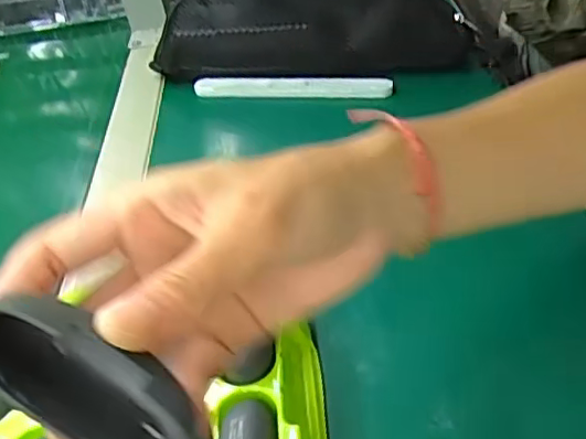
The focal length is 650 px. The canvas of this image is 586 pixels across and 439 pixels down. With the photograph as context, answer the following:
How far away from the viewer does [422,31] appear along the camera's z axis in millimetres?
546

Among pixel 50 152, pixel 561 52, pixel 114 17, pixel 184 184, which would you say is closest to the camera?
pixel 184 184

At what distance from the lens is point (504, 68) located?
0.55 m

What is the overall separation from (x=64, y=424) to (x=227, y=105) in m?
0.42

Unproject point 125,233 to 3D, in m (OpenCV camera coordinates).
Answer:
(-0.057, 0.005, 0.228)

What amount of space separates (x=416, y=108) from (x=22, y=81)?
1.619 ft

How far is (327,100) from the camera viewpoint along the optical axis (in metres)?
0.56

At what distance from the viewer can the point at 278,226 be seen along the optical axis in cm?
21.3

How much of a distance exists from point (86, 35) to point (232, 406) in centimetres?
58.6

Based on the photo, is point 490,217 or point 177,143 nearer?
point 490,217

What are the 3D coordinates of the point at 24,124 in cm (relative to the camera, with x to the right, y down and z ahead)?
(-32.7, -11.8, 83.4)

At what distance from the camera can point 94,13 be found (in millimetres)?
749

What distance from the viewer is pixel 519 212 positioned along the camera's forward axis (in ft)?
1.00

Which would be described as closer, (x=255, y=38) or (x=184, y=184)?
(x=184, y=184)

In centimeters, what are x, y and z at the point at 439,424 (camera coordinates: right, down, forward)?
(7.1, 9.8, 30.4)

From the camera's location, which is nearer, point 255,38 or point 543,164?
point 543,164

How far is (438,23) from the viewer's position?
545 millimetres

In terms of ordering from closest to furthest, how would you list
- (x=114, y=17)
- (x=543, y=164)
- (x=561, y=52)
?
(x=543, y=164) → (x=114, y=17) → (x=561, y=52)

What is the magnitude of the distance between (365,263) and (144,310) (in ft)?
0.31

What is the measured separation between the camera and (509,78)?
54.5 centimetres

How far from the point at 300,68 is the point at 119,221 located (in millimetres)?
381

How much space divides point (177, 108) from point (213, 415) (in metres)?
0.35

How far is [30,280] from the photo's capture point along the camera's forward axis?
8.41 inches
